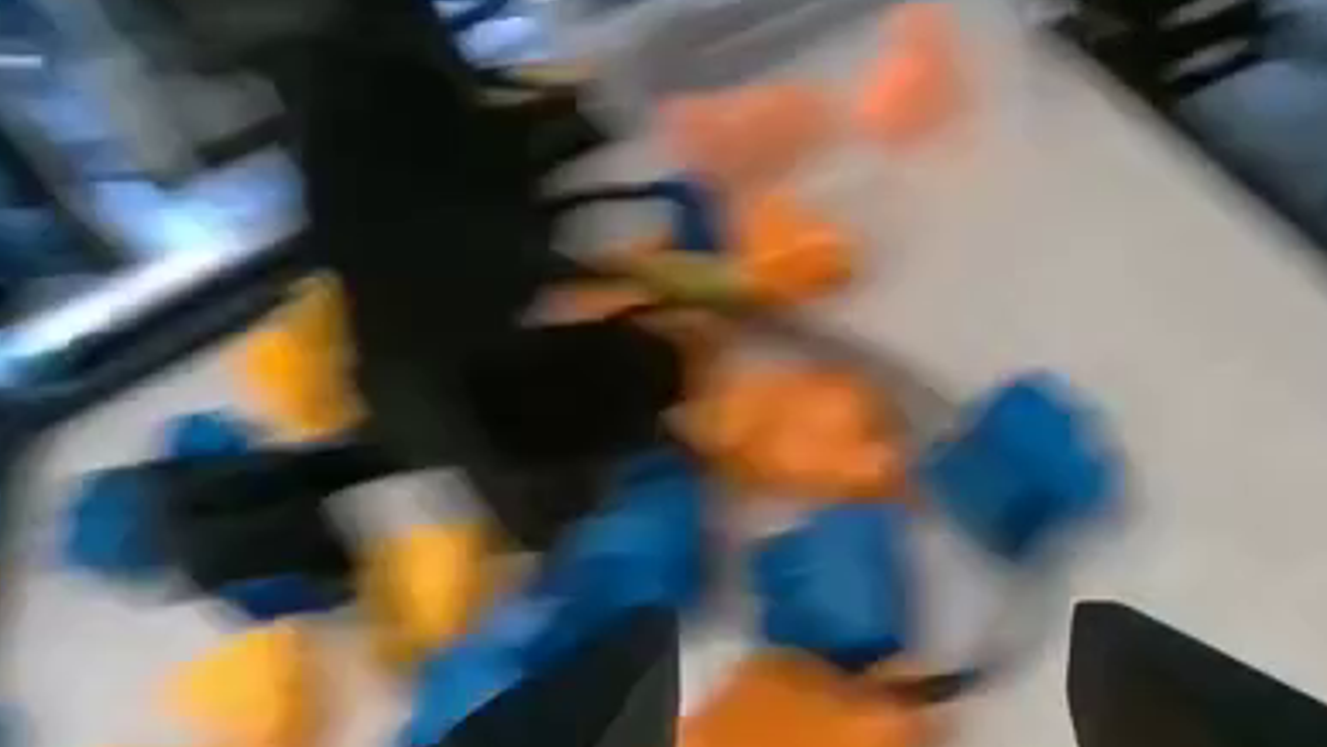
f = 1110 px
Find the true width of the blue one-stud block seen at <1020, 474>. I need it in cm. It measures about 6.6cm.
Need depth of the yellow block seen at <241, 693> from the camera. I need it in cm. Depth: 50.5cm.
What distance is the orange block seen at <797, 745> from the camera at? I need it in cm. 39.1cm, roughly.
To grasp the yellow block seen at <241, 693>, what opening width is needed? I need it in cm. Somewhere near 7.3cm.
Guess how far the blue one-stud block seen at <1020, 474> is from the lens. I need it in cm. The camera is 42.9cm from the blue one-stud block seen at <1020, 474>.
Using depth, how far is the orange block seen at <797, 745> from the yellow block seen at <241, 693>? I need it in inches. About 10.8in, straight-line.
